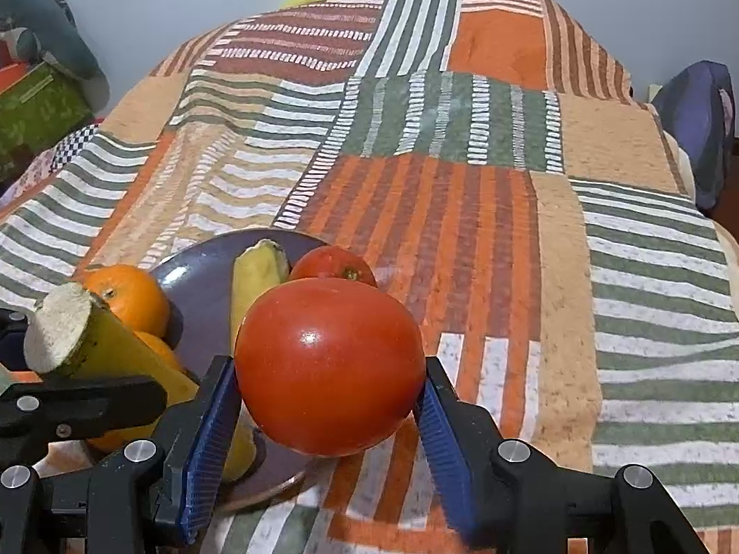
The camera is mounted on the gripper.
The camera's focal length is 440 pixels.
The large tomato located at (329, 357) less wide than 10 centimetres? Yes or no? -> Yes
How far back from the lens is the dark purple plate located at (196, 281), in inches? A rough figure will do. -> Roughly 11 inches
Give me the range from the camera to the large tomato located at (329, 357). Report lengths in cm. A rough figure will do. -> Roughly 9 centimetres
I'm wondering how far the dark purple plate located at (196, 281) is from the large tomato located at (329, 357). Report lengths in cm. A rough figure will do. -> Roughly 22 centimetres
